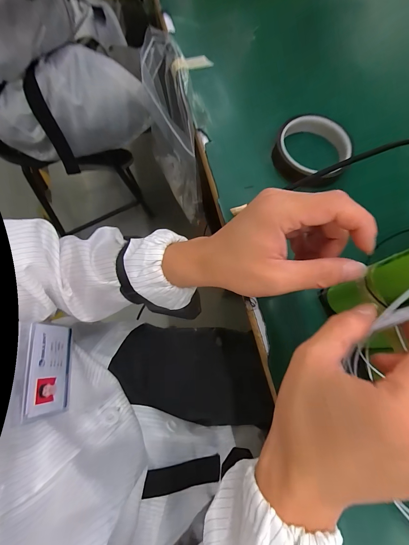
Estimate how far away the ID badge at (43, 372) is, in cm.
29.7
